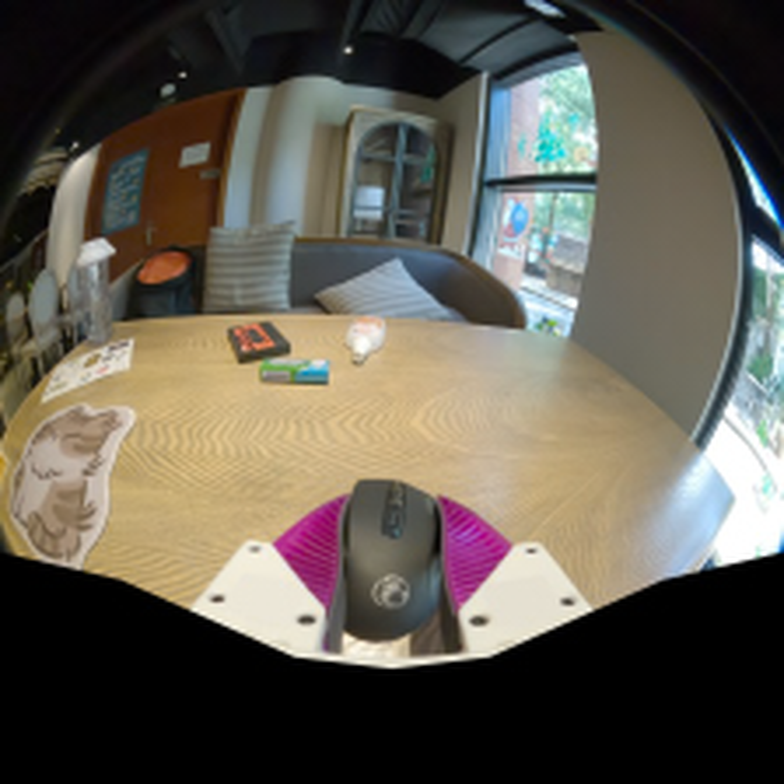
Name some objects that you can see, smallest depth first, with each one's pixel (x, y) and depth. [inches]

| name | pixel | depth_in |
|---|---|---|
| green box | [278, 369] | 13.9 |
| black and red box | [253, 341] | 16.5 |
| black backpack | [173, 295] | 39.1 |
| striped pillow | [246, 267] | 46.3 |
| striped pillow | [390, 292] | 50.2 |
| gray sofa | [316, 264] | 52.2 |
| wooden display cabinet | [393, 162] | 75.8 |

